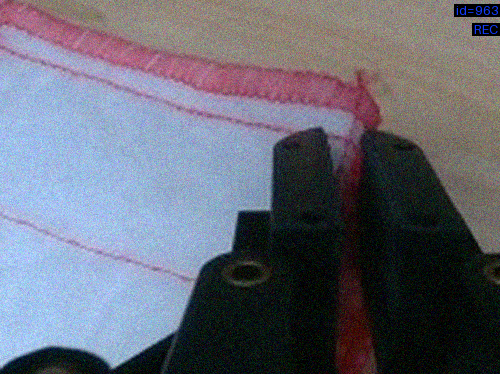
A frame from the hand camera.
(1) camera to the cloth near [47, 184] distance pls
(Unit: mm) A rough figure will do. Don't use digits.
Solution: one hundred twenty millimetres
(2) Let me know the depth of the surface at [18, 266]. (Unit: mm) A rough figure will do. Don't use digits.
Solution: one hundred sixteen millimetres
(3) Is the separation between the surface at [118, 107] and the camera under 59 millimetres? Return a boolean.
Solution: false
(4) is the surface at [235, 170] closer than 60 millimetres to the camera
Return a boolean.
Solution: false
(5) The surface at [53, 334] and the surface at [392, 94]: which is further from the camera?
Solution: the surface at [392, 94]
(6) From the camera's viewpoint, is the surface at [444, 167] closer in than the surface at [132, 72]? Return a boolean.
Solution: false
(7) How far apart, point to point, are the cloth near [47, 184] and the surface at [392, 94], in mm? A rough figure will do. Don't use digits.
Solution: ninety-seven millimetres
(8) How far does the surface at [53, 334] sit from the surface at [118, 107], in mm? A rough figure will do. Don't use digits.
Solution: forty-five millimetres
